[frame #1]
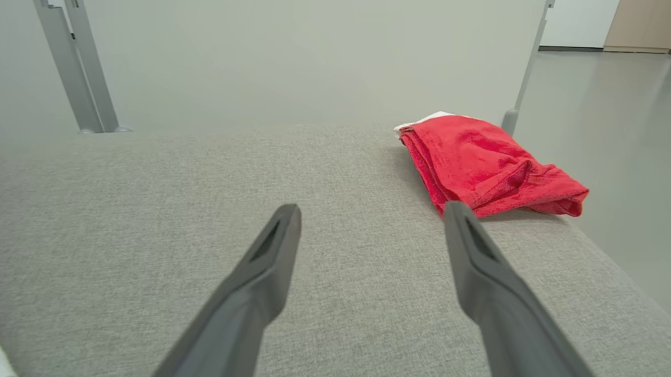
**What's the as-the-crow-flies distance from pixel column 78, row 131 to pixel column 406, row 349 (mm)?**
808

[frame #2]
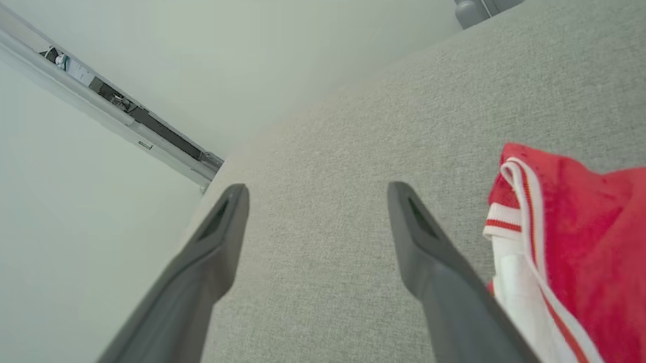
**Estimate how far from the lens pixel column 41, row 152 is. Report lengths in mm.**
839

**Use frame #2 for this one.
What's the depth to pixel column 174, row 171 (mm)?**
1046

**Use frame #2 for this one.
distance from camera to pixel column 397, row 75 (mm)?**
411

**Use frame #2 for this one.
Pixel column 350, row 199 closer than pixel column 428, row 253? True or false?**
False

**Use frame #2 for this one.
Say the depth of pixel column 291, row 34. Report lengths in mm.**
790

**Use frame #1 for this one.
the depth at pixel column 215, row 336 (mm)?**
69

